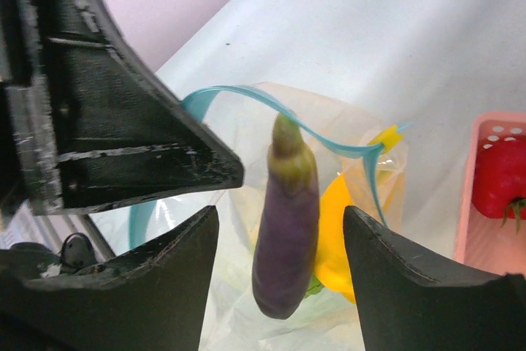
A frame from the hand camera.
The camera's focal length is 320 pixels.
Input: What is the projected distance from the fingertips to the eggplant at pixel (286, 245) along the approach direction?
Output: about 0.4in
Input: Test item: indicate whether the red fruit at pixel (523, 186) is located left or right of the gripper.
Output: right
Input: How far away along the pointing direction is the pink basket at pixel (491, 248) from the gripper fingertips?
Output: about 2.6in
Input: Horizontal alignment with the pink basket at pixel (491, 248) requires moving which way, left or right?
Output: right
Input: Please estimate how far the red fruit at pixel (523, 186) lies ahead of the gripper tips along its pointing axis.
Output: about 3.5in
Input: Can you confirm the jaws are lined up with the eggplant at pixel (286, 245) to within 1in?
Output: no
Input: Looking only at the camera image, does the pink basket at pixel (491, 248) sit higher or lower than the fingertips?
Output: lower
